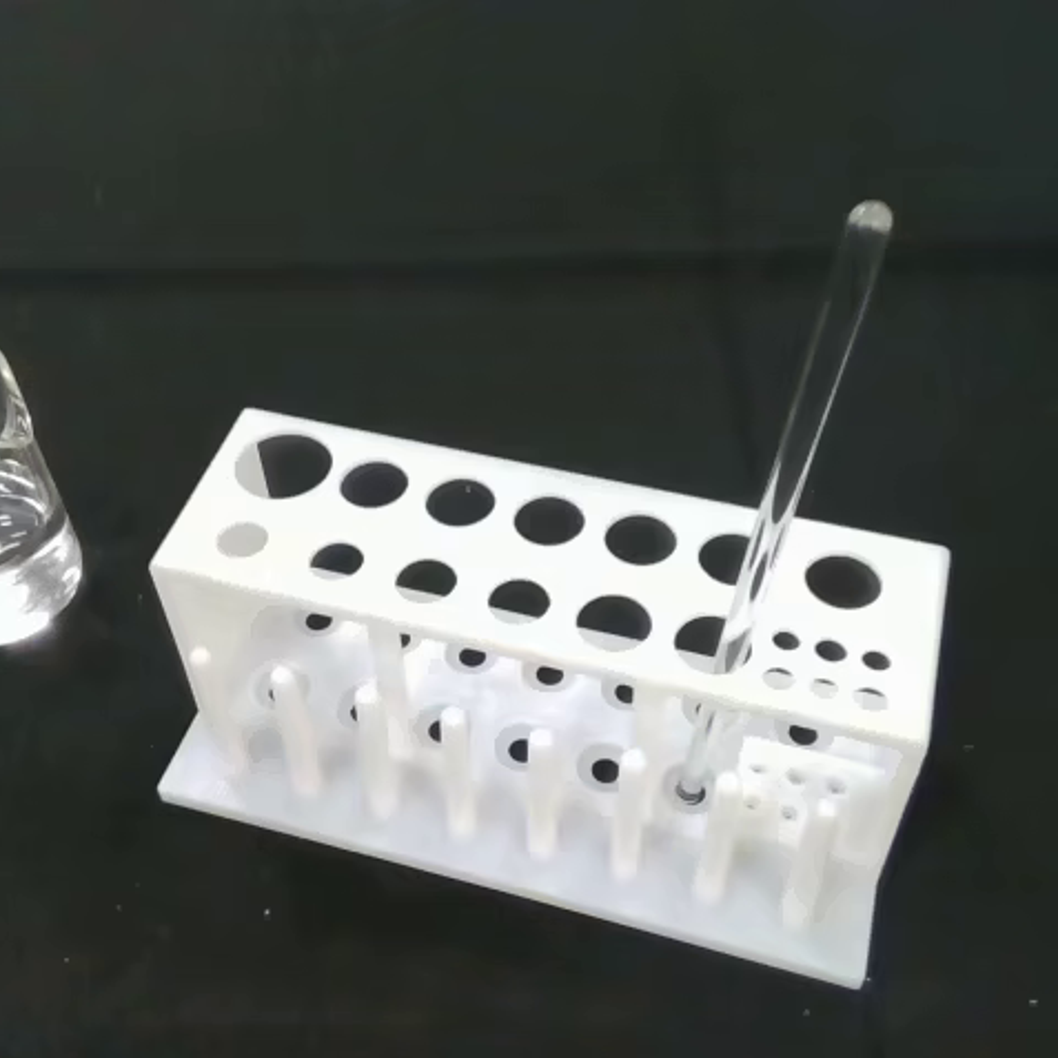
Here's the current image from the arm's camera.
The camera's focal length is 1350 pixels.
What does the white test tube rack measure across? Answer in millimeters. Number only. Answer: 131
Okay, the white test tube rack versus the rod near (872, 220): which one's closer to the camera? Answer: rod
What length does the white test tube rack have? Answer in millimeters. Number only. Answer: 225
